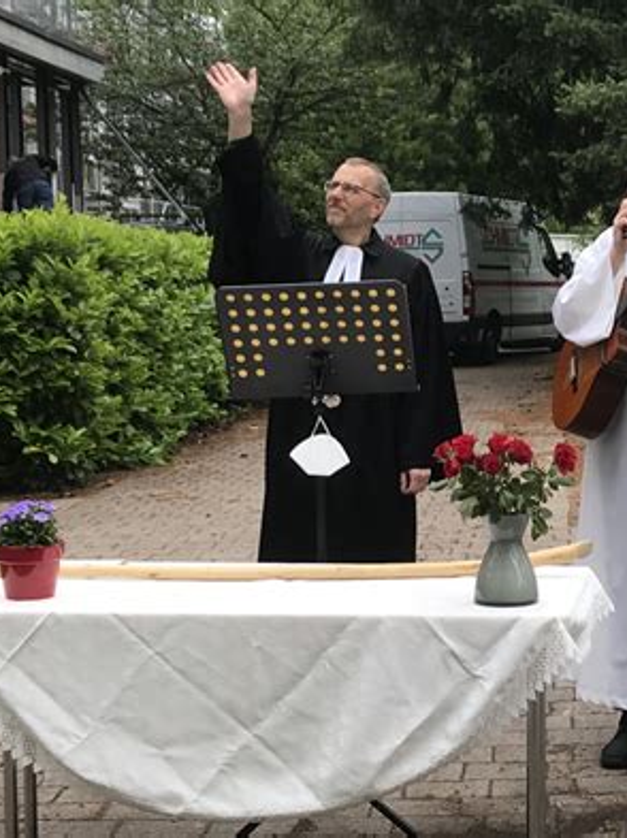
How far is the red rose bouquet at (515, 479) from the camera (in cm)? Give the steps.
Opposite edges: (433, 482), (574, 481)
Physical span ≈ 35.1 cm
Span in the image = √((574 − 433)² + (482 − 481)²) = 141 px
Focal length ≈ 1440 px
Distance from the camera = focal length × physical span / span in the image = 1440 × 35.1 / 141 = 358.5 cm
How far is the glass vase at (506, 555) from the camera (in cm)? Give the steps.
Opposite edges: (506, 514), (506, 606)
Physical span ≈ 21.9 cm
Span in the image = 606 − 514 = 92 px
Distance from the camera = focal length × physical span / span in the image = 1440 × 21.9 / 92 = 342.8 cm
